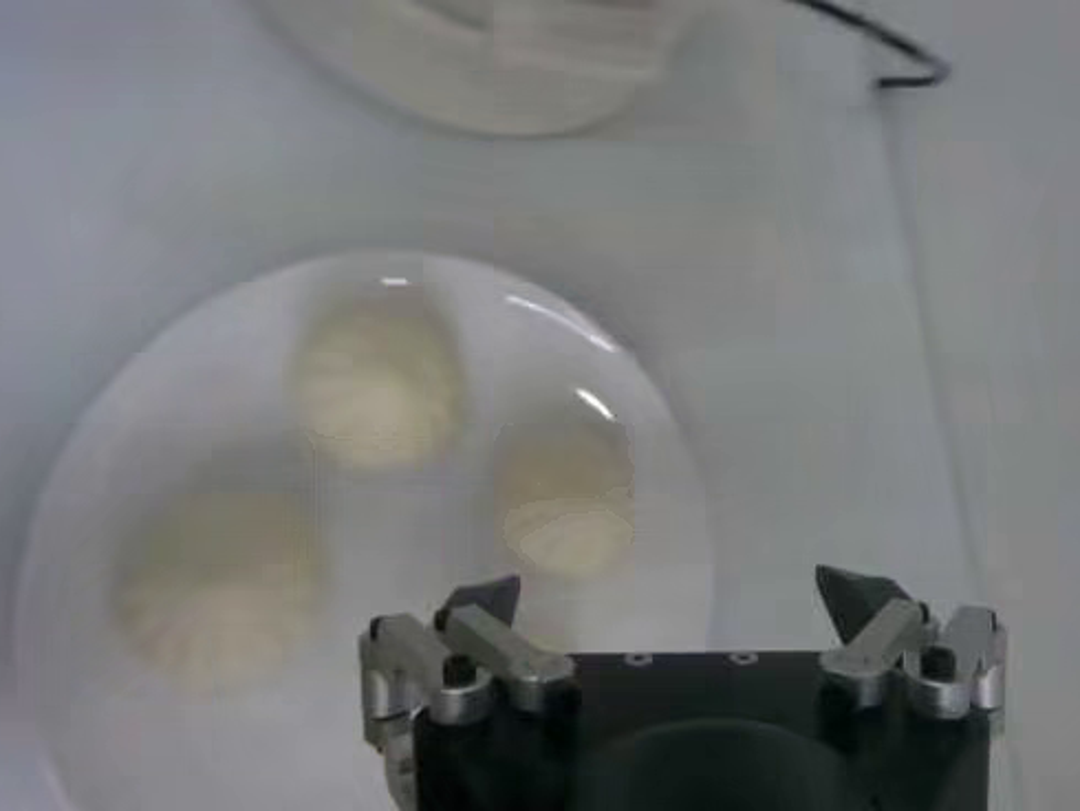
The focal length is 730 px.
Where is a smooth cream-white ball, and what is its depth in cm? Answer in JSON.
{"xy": [221, 578], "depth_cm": 31.5}
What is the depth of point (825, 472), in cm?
48.9
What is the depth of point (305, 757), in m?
0.325
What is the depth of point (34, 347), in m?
0.312
